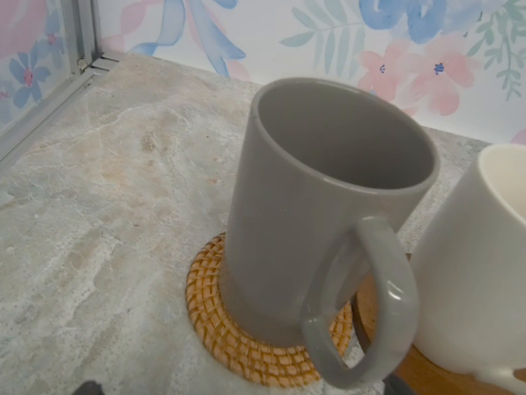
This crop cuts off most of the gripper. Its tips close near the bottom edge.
Is the closest approach of the TCP's axis to the rattan coaster at (276,366) within 0.04 meters? no
sideways + vertical offset from gripper axis to the grey cup at (333,214)
Report lengths in meters. Answer in a sentence. Lining up the fingers on the grey cup at (333,214) means moving them 0.032 meters right and 0.032 meters up.
Give me the range from the camera to the grey cup at (333,214). Report lengths in meters. Answer in a sentence. The grey cup at (333,214) sits 0.115 meters from the camera.
